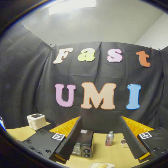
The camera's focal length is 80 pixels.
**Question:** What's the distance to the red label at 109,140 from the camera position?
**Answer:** about 392 mm

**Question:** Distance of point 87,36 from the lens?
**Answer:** about 1842 mm

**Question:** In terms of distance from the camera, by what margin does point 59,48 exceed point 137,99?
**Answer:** about 543 mm

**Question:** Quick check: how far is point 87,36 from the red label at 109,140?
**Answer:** about 2540 mm

